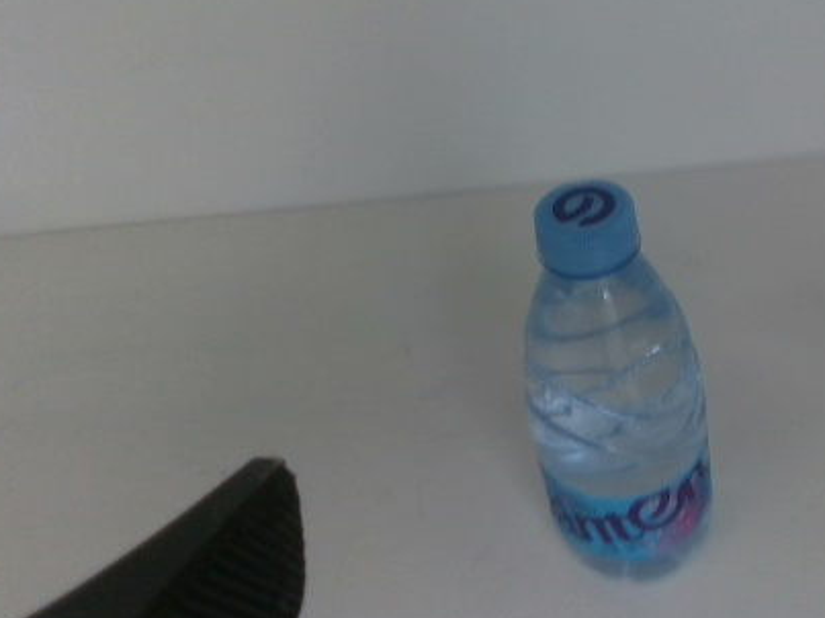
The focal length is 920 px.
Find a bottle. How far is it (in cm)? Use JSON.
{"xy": [621, 398], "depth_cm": 29.2}
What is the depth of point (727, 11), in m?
0.496
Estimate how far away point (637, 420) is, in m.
0.298
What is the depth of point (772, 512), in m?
0.380
